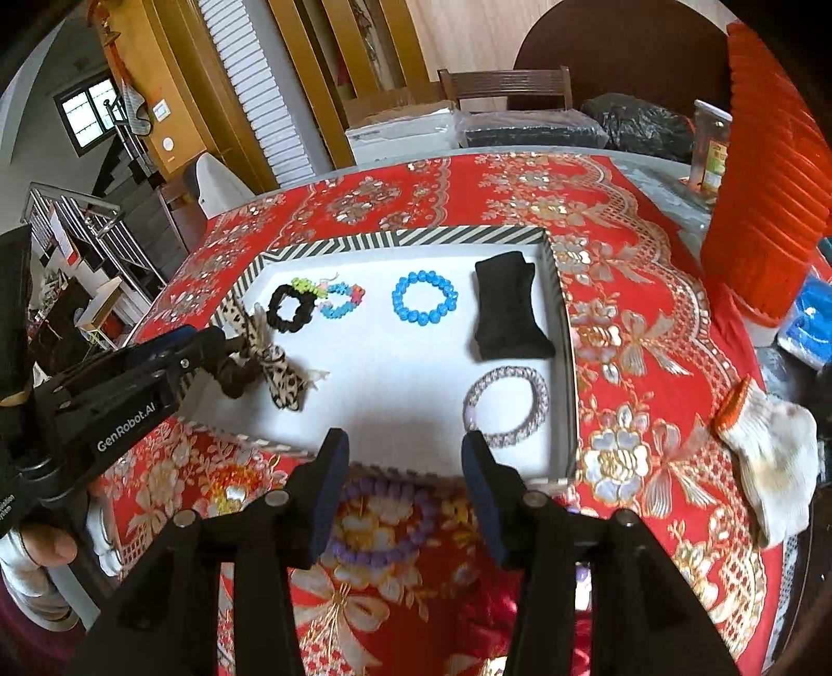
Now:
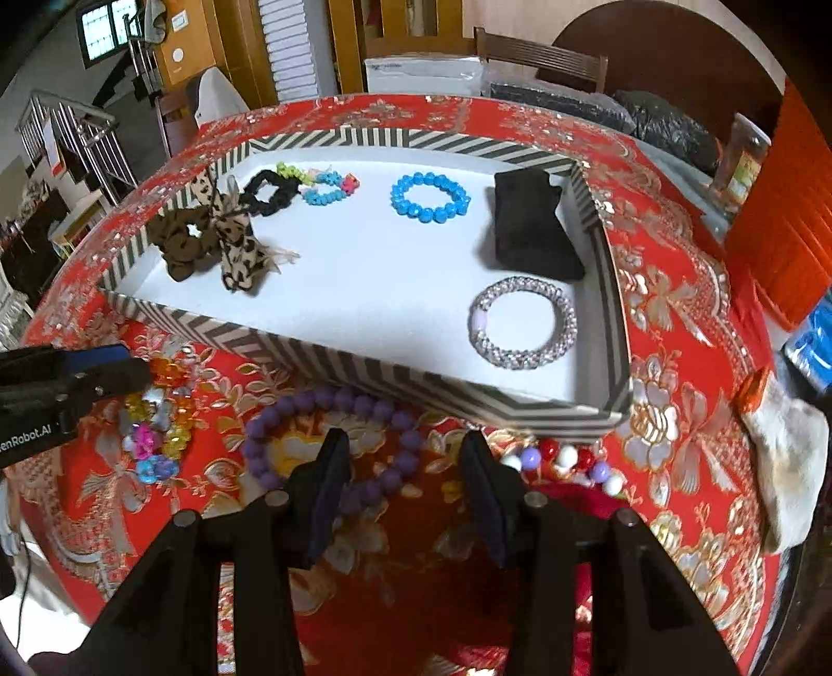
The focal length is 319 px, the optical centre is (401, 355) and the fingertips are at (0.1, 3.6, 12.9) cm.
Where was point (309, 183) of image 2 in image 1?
[323, 296]
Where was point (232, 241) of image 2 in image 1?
[273, 368]
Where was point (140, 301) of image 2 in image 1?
[212, 427]
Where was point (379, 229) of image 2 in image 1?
[387, 336]
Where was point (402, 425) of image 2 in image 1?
[422, 500]
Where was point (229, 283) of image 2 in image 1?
[278, 404]
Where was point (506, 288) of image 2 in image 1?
[490, 381]
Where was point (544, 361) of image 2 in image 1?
[519, 439]
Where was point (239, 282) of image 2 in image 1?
[288, 405]
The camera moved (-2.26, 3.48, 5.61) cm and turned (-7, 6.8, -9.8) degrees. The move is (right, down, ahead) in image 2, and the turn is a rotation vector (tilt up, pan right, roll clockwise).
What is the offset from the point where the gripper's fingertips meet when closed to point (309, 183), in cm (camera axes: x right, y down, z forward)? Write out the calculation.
Same point in image 1: (323, 296)
Lens distortion: too large to triangulate
Depth by eye ≈ 23.7 cm
Right of the camera ≈ -7.9 cm
Down from the camera ≈ -14.8 cm
From the fingertips = (right, down, depth) - fingertips = (-7.9, -14.8, 23.7) - (0.1, 3.6, 12.9) = (-8.0, -18.4, 10.8) cm
Between the fingers? no
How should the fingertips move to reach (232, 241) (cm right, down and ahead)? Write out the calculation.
Same point in image 1: (273, 368)
Lens distortion: too large to triangulate
Depth by eye ≈ 17.1 cm
Right of the camera ≈ -10.7 cm
Down from the camera ≈ -7.2 cm
From the fingertips = (right, down, depth) - fingertips = (-10.7, -7.2, 17.1) - (0.1, 3.6, 12.9) = (-10.8, -10.8, 4.2) cm
Between the fingers? no
